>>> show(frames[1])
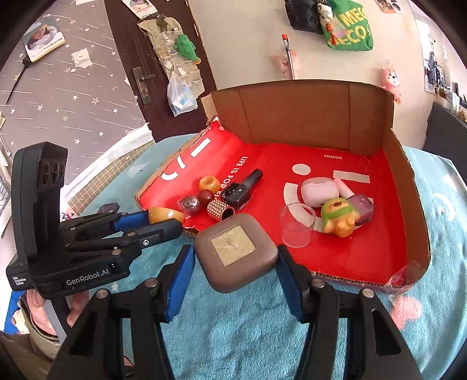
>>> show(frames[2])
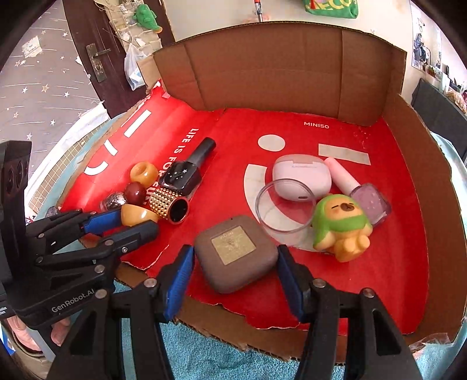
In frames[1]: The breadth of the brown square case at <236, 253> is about 5 cm.
